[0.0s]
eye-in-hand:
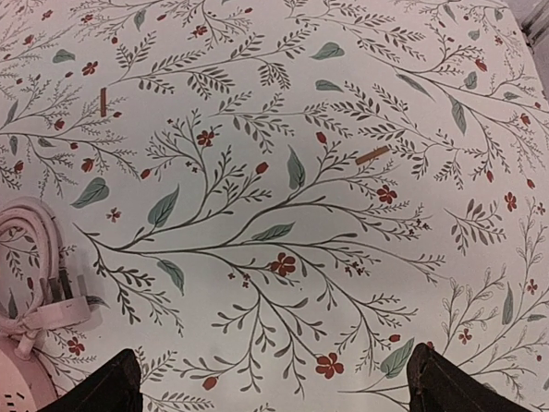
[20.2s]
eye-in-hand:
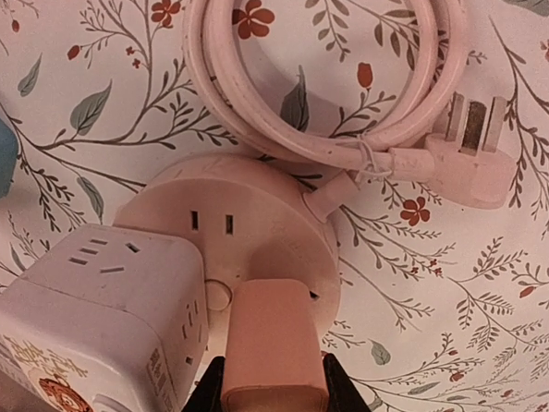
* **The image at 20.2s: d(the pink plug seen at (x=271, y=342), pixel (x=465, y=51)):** 12 centimeters
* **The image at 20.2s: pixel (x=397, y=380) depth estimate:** 18 centimeters
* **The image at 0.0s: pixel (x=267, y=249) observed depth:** 21 centimeters
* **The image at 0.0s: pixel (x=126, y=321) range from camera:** 19 centimeters
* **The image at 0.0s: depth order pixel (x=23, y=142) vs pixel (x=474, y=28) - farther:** Pixel (x=474, y=28)
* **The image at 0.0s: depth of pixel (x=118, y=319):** 19 centimeters
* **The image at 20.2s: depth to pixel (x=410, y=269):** 14 centimeters
